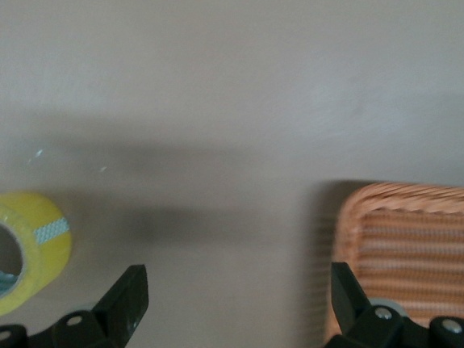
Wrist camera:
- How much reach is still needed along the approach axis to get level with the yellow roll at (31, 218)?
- 4.5 in.
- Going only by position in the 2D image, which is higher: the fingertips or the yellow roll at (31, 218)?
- The yellow roll at (31, 218).
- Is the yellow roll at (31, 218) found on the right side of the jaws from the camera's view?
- Nope.
